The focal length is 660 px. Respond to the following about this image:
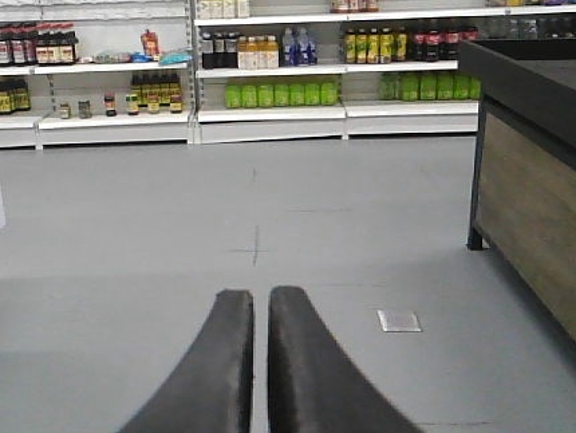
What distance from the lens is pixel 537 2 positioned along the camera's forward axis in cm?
393.6

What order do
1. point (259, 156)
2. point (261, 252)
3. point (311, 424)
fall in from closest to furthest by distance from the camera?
point (311, 424) < point (261, 252) < point (259, 156)

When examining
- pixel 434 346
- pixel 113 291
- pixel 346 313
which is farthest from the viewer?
pixel 113 291

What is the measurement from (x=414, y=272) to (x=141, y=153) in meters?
1.994

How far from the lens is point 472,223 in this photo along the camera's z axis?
2459mm

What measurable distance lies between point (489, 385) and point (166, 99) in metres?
2.793

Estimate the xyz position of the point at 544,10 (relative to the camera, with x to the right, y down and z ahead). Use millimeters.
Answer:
(1449, -1173, 3785)

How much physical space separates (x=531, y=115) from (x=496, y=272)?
2.569 ft

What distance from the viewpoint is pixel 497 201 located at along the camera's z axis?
2178mm

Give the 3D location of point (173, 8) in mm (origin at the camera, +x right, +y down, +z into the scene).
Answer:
(-705, -1278, 3975)

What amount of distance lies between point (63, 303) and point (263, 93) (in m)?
2.193

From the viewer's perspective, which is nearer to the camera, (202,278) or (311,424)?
(311,424)

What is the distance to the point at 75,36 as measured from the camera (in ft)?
12.799

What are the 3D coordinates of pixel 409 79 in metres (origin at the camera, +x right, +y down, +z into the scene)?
(0.735, -0.835, 4.034)

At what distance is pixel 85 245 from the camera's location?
2.557 meters

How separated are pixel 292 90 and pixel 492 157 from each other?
1980 millimetres

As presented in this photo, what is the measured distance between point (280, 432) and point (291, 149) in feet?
12.136

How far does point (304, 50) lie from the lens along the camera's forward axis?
3.863m

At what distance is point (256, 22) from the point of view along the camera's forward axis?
3.733 metres

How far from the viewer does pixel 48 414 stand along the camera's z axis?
1.628m

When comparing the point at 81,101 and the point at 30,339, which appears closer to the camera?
the point at 30,339

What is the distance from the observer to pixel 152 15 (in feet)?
13.044
